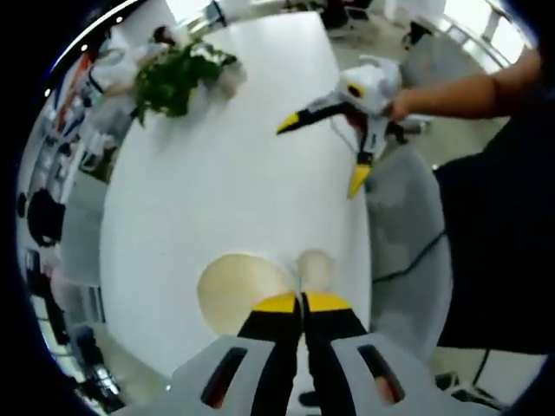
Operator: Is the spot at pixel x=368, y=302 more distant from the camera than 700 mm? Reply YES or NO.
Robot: NO
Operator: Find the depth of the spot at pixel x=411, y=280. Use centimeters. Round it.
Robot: approximately 31 cm
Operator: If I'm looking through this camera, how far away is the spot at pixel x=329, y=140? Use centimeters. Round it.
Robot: approximately 48 cm
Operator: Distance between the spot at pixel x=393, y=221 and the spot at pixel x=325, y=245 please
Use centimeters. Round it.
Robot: approximately 17 cm
